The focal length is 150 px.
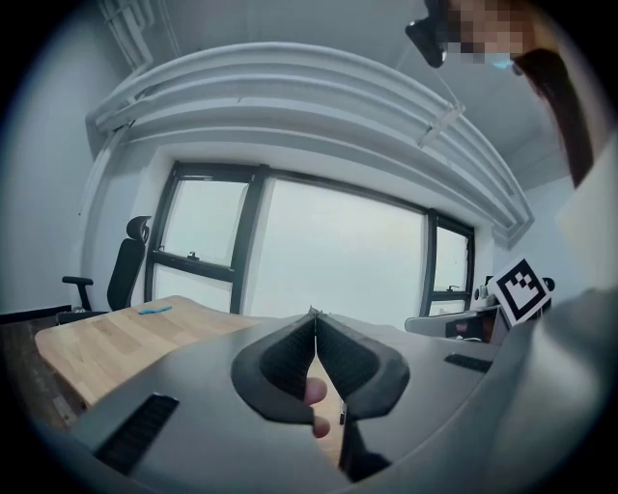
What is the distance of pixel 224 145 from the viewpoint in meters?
0.816

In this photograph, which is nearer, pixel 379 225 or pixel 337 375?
pixel 337 375

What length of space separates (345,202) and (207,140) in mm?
1185

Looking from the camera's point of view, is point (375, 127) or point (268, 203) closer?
point (375, 127)

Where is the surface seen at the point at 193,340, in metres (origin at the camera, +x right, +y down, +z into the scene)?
(-0.419, 0.338, 0.378)

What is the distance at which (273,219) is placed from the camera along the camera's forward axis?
44.38 inches

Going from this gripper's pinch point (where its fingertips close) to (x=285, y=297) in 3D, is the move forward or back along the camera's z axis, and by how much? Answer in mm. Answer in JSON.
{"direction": "forward", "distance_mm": 965}

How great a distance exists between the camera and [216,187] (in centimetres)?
105.5

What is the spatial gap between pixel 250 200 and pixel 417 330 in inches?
45.42

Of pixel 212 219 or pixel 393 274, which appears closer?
pixel 212 219

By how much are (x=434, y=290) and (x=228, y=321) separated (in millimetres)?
1737

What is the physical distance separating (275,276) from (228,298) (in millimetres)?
402

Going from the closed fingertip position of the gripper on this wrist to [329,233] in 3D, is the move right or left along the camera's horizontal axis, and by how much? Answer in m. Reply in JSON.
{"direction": "right", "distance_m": 0.136}

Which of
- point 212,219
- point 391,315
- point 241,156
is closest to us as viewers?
point 241,156

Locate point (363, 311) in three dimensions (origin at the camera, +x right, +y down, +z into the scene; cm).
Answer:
(43.7, 56.0, 113.6)

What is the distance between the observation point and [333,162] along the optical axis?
0.934 m

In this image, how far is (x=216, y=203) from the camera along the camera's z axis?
1052 mm

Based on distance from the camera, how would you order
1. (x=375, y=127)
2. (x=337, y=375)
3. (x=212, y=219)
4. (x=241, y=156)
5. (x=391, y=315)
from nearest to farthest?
(x=337, y=375) → (x=375, y=127) → (x=241, y=156) → (x=212, y=219) → (x=391, y=315)

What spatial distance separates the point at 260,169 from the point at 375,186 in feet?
3.164

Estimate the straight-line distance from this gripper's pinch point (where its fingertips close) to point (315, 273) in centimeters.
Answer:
102.3

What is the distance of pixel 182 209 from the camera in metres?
1.012

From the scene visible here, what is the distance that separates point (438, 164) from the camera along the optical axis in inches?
35.90

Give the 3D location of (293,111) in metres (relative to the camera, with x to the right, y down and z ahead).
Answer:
(-0.125, -0.889, 0.760)

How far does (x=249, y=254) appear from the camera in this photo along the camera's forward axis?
1022 mm

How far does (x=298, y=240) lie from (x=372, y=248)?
62.6 cm

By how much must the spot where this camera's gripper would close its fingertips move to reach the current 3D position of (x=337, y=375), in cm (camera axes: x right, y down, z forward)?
(0.9, 3.3, -3.3)

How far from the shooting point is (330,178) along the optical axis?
1158mm
